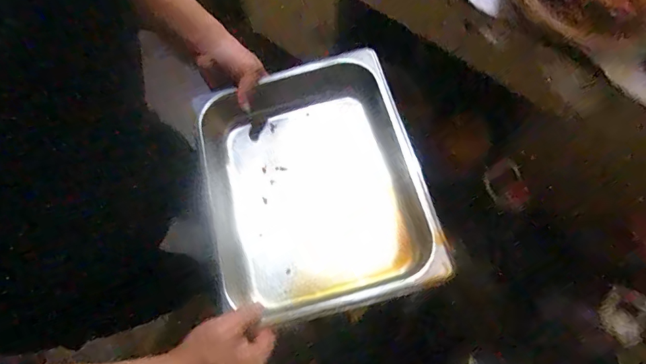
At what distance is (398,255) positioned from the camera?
1.754ft

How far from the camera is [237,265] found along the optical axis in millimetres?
546

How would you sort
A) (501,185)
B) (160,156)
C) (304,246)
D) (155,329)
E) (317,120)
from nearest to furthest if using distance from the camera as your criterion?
(155,329) → (160,156) → (304,246) → (317,120) → (501,185)

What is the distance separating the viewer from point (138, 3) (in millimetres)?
505

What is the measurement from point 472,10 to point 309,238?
0.432 metres

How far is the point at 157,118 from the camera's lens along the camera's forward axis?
0.524 m

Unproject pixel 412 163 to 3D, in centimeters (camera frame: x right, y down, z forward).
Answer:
(10.8, -2.2, 51.6)

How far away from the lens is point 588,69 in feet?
2.070

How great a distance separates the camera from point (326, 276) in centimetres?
54.6

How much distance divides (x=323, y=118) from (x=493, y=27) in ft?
0.982

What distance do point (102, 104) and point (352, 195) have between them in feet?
1.059

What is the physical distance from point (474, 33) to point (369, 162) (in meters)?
0.285

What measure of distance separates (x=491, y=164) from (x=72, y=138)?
65.6 cm

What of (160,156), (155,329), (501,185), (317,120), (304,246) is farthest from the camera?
(501,185)

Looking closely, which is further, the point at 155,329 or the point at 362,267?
the point at 362,267

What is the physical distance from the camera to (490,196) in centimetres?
77.9

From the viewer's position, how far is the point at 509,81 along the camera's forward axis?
693 millimetres

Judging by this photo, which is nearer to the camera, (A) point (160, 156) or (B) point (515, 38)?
(A) point (160, 156)

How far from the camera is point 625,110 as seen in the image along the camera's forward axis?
2.060 ft

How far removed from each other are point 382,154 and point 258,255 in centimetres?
21.8

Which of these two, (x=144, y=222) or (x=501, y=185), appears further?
(x=501, y=185)

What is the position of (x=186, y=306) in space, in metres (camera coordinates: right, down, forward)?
(-0.148, 0.134, 0.463)

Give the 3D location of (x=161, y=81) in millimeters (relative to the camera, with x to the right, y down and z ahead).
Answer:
(-201, -125, 533)
